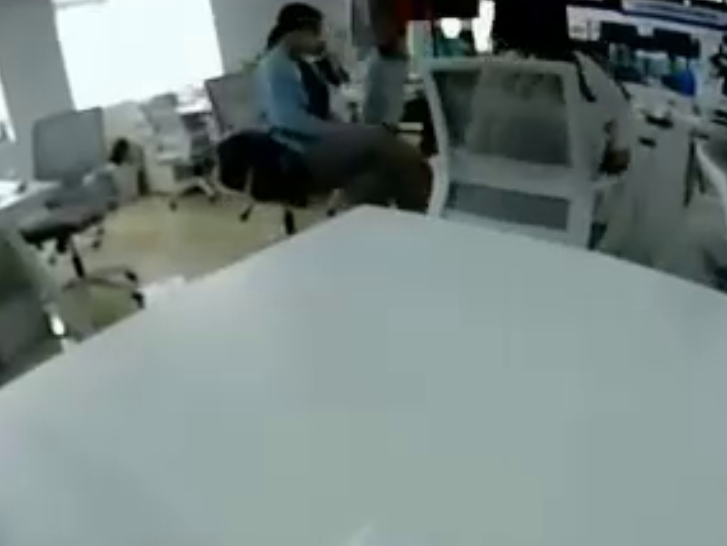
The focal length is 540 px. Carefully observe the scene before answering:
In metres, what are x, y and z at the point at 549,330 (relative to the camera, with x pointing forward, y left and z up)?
(0.548, -0.198, -0.053)

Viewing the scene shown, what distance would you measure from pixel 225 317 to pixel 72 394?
19.9 cm

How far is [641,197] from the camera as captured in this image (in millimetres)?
1312

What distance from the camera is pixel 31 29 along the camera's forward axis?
375.2cm

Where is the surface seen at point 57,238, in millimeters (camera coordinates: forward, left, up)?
(2186, 1370, 210)

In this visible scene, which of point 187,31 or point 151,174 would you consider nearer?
point 151,174

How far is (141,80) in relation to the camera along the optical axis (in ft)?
15.290

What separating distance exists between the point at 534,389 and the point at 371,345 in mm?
169

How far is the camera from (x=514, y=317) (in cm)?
57.8

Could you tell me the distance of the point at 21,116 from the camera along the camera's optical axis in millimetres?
3851

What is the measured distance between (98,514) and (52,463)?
3.63 inches

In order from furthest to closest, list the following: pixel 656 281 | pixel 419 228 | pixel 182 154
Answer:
pixel 182 154, pixel 419 228, pixel 656 281

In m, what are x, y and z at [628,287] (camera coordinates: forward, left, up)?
(0.642, -0.344, -0.003)

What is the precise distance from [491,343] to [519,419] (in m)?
0.119

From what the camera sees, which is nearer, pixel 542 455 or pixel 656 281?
pixel 542 455

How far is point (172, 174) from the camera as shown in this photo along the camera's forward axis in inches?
168.58

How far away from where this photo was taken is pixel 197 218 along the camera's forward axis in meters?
3.777

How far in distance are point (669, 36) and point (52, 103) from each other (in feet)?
20.795

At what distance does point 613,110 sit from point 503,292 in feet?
3.114

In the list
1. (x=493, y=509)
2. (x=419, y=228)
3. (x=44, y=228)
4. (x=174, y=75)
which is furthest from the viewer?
(x=174, y=75)

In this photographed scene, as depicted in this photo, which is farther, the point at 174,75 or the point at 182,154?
the point at 174,75

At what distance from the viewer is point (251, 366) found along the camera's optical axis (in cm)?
51.6

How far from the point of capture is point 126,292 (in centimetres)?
251.1
